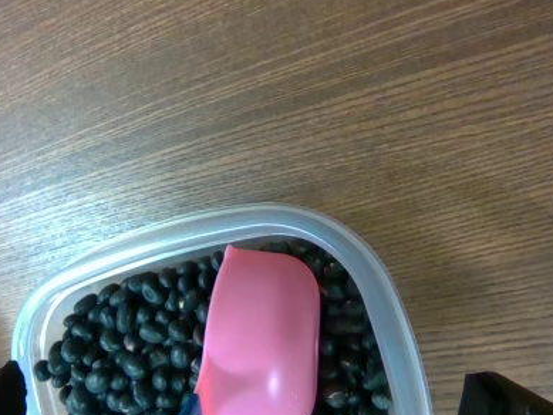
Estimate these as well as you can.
(1) In the approach direction, what's the distance between the fingertips and the pink scoop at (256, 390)? I need it in cm.
Solution: About 5 centimeters.
(2) Which way is the bowl at (167, 243), left or right of the gripper jaws?
Solution: Left.
